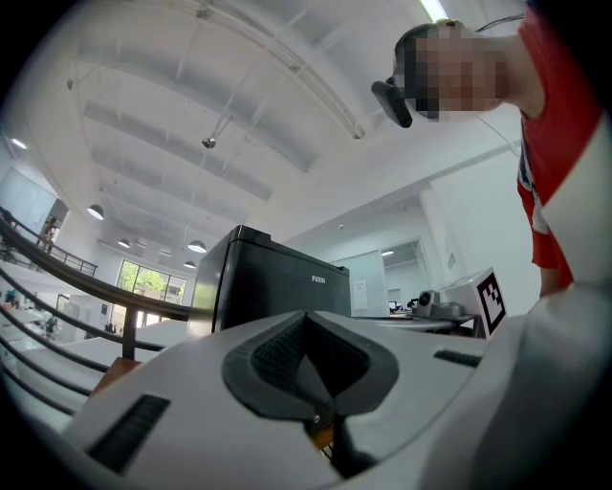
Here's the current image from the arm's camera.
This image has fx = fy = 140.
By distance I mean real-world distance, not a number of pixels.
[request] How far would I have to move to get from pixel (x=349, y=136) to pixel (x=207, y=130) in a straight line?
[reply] 2.7 metres
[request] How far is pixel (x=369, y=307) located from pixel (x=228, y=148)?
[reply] 4.8 metres
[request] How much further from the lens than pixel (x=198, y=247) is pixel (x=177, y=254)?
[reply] 2.2 metres
